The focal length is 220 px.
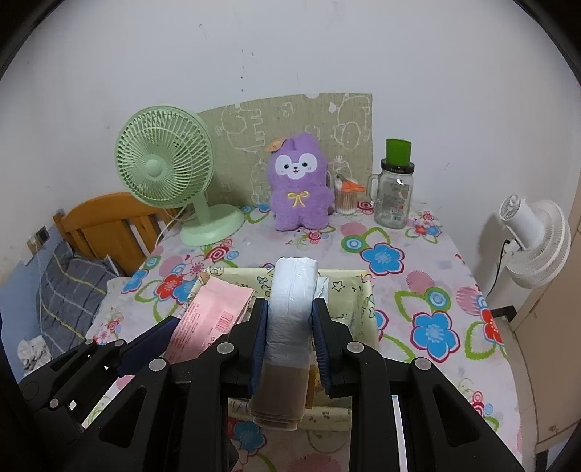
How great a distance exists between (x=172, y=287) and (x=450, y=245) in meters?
0.56

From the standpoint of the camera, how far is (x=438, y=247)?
0.38m

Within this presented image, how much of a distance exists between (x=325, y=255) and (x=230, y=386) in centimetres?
35.9

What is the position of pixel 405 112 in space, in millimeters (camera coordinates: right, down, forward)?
(280, -327, 410)

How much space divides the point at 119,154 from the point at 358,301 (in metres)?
0.48

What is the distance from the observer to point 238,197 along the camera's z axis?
61.0 centimetres

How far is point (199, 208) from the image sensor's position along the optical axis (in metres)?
0.50

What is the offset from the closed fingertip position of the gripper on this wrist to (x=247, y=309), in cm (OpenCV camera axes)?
(-2.7, 0.2, 0.7)

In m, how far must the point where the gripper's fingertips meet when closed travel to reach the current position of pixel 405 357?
0.20

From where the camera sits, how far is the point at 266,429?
0.18 metres

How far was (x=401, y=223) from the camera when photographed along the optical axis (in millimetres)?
429

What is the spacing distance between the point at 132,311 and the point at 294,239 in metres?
0.36

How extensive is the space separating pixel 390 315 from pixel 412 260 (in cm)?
13.6

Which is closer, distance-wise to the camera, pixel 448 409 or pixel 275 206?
pixel 448 409

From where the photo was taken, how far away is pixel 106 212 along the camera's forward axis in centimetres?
64.8

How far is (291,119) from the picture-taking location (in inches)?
18.40

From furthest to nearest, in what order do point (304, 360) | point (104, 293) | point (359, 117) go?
point (104, 293) > point (359, 117) > point (304, 360)

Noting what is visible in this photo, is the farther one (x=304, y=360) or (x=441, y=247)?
(x=441, y=247)

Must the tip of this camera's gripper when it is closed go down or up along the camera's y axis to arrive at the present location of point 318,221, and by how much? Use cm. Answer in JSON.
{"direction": "up", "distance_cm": 9.4}

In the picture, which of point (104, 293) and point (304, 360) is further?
point (104, 293)

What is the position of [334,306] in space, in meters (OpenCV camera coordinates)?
(0.055, 0.070, 0.261)

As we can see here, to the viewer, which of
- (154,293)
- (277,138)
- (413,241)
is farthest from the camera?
(277,138)

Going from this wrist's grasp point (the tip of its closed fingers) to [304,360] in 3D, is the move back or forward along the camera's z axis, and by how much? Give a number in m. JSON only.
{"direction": "back", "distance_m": 0.027}

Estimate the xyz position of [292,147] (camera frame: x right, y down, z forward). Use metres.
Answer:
(0.007, -0.227, 0.468)

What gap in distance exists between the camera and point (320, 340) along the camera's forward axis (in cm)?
8.6

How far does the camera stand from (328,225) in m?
0.48

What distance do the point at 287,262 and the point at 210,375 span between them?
0.08m
